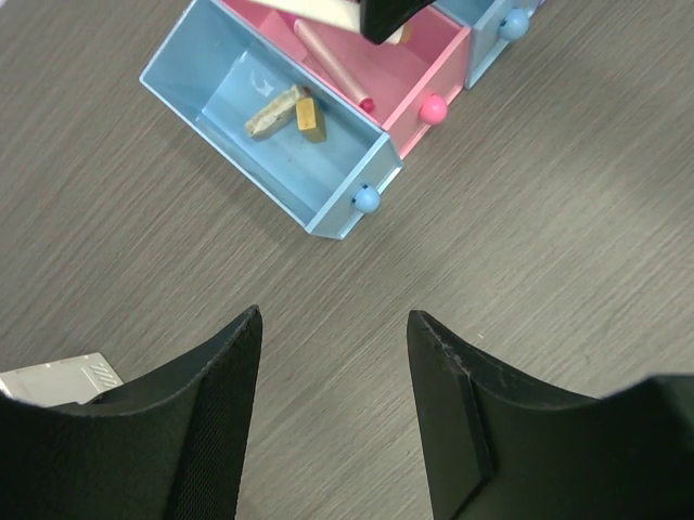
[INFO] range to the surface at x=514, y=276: 0.30 metres
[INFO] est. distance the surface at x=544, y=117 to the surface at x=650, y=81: 0.07 metres
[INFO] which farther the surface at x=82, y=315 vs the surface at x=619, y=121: The surface at x=82, y=315
